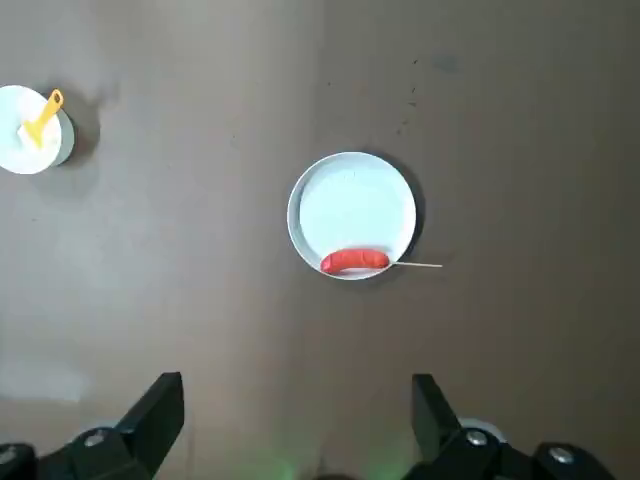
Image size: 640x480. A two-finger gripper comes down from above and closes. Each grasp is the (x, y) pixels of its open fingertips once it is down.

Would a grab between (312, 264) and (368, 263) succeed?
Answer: No

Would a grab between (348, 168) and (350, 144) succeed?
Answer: Yes

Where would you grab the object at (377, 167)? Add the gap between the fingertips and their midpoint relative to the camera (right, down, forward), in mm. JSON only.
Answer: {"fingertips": [[348, 240], [357, 285]], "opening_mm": 71, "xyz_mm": [47, 32, 578]}

